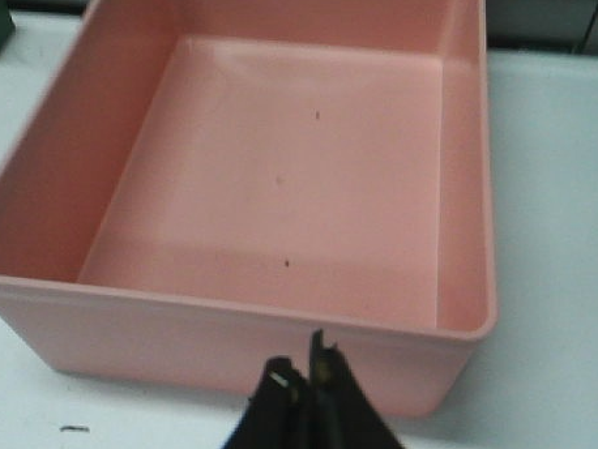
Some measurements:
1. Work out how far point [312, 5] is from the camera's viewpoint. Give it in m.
0.497 m
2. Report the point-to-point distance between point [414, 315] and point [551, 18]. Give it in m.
0.287 m
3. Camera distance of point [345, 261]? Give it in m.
0.398 m
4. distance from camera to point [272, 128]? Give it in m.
0.472 m
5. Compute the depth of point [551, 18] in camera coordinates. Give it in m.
0.512 m
